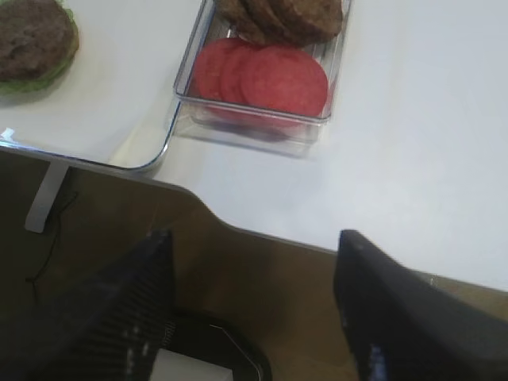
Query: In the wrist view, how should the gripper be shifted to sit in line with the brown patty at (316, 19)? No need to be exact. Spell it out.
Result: fifty-five millimetres to the right; seventy-two millimetres up
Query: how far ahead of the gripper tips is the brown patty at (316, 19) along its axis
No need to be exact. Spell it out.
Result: two hundred sixty-eight millimetres
